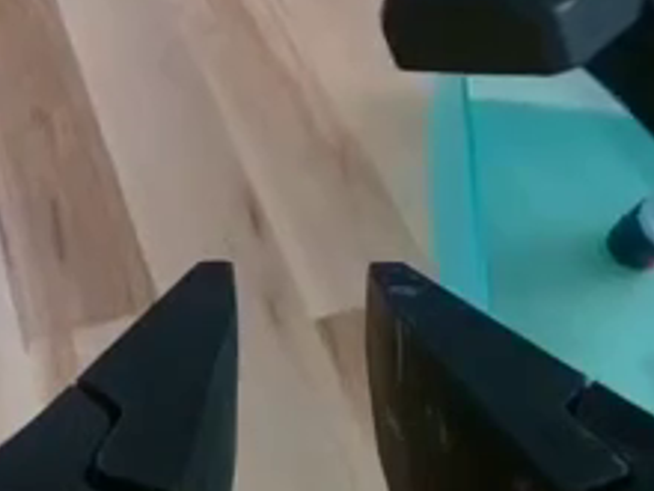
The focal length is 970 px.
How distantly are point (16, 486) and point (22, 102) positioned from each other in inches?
11.78

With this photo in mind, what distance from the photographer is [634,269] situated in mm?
340

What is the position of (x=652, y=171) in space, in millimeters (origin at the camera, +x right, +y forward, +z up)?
(117, 364, 28)

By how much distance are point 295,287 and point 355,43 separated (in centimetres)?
11.3

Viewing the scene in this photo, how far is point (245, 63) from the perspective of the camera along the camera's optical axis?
36.3cm

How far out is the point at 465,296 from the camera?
0.323 m

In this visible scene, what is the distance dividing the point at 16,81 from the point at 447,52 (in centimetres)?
18.6

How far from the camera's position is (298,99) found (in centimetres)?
35.8

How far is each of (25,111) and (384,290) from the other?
0.876ft

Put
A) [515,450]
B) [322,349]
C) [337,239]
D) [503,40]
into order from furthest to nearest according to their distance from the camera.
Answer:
1. [337,239]
2. [322,349]
3. [503,40]
4. [515,450]

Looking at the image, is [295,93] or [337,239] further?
[295,93]

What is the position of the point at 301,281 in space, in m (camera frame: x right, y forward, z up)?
(-0.009, 0.318, -0.011)

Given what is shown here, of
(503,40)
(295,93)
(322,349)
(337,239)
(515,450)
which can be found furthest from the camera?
(295,93)

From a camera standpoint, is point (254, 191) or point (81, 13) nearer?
point (254, 191)

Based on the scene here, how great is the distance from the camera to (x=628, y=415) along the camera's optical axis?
2.92 inches

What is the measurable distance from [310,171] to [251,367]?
78mm

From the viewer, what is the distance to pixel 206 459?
0.254ft

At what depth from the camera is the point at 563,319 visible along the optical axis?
1.070 ft

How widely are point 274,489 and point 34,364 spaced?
80 mm

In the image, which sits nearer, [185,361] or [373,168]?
[185,361]

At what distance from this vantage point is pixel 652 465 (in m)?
0.067

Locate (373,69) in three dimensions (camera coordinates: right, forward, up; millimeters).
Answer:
(17, 371, 68)

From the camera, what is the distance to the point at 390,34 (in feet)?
0.767
